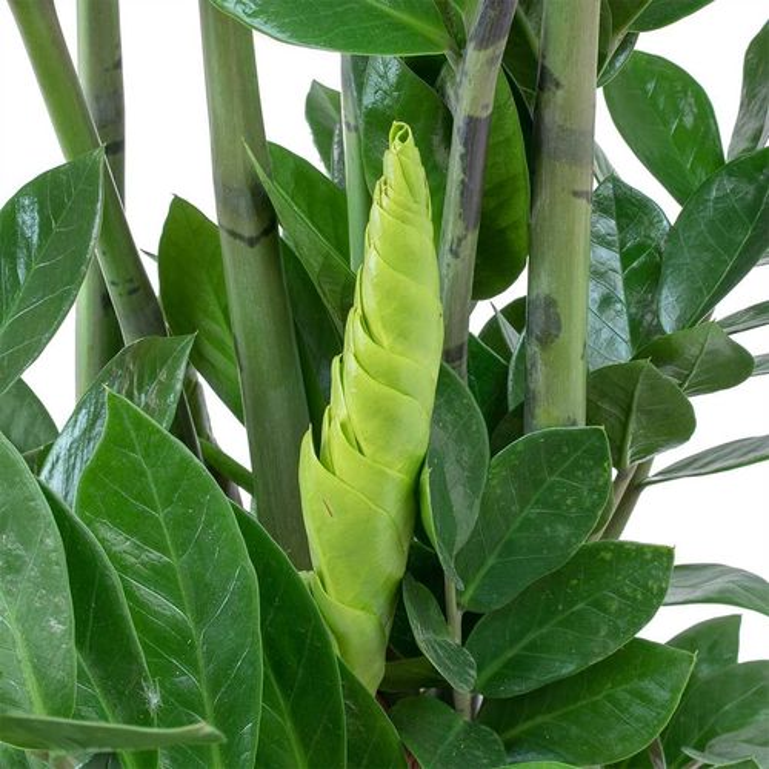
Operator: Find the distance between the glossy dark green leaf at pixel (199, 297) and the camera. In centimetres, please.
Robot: ~74.3 centimetres.
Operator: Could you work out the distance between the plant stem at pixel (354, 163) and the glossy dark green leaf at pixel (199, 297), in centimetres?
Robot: ~7.3 centimetres.
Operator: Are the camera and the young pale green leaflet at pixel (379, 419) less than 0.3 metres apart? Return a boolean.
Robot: False
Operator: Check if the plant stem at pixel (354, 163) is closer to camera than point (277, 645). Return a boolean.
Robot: False
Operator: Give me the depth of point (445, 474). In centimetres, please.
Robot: ~62.2 centimetres.
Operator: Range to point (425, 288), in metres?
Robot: ~0.599 metres.
